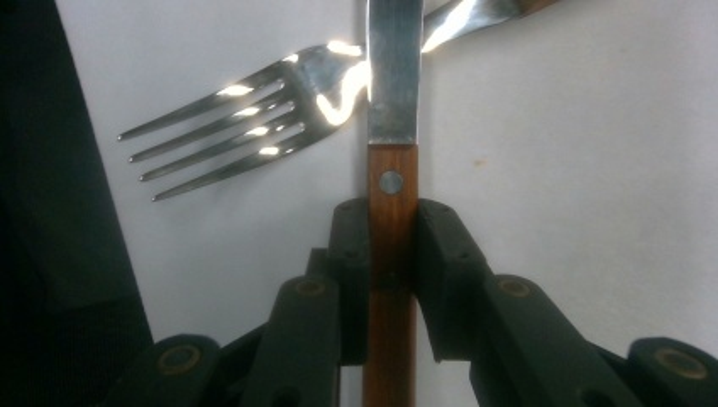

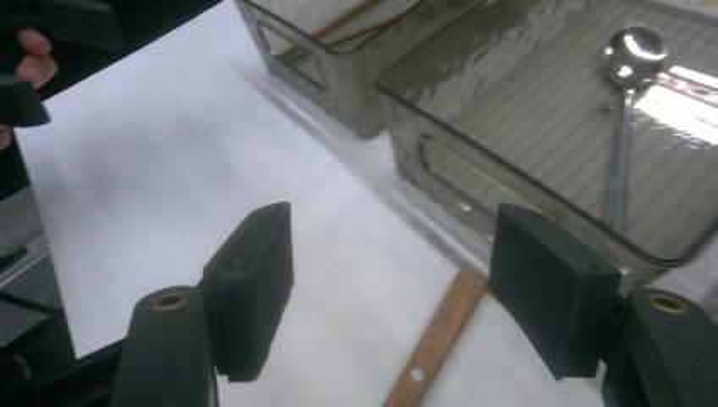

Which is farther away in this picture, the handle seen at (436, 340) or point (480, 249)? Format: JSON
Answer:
{"answer": "point (480, 249)"}
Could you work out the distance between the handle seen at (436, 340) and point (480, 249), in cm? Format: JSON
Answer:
{"answer_cm": 6.1}
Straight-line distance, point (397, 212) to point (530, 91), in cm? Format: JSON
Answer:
{"answer_cm": 13.9}
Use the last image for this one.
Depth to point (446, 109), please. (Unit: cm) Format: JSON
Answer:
{"answer_cm": 26.1}
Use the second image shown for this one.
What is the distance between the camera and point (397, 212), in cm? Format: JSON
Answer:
{"answer_cm": 24.0}
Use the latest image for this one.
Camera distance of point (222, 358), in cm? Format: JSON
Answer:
{"answer_cm": 6.9}
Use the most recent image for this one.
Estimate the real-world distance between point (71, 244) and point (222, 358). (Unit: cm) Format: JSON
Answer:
{"answer_cm": 28.8}
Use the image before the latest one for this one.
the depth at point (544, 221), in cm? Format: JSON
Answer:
{"answer_cm": 11.4}
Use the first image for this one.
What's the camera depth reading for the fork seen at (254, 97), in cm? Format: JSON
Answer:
{"answer_cm": 10.5}
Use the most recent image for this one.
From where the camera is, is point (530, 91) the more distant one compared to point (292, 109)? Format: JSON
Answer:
{"answer": false}
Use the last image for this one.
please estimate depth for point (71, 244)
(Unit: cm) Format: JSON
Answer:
{"answer_cm": 28.1}
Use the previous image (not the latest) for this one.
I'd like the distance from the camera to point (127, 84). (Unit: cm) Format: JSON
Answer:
{"answer_cm": 10.3}
